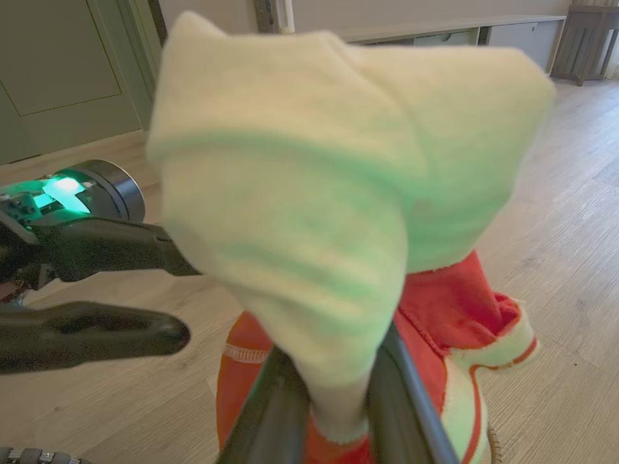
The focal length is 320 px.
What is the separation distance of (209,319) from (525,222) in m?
1.024

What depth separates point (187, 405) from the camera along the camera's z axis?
66.2 centimetres

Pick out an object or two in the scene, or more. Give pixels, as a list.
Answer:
- white fabric [325, 213]

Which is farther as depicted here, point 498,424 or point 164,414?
point 164,414

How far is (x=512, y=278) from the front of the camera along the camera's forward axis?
0.811 metres

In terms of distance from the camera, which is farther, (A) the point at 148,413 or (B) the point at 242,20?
(B) the point at 242,20

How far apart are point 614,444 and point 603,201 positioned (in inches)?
36.99

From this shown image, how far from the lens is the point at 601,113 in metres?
1.839

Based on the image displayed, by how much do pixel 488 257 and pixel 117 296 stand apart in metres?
1.078

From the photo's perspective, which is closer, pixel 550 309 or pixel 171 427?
pixel 171 427

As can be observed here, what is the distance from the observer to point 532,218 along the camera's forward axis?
1.021 m

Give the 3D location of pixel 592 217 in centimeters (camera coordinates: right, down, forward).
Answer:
(96.3, -4.9, 99.3)

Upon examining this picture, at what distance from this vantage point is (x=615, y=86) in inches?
92.36

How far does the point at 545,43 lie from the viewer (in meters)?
1.878

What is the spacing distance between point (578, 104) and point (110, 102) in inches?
123.60

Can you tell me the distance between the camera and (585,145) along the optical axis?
4.800ft

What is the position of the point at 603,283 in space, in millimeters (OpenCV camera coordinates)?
(772, 137, 759)

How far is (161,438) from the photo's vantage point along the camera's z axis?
61.7 centimetres
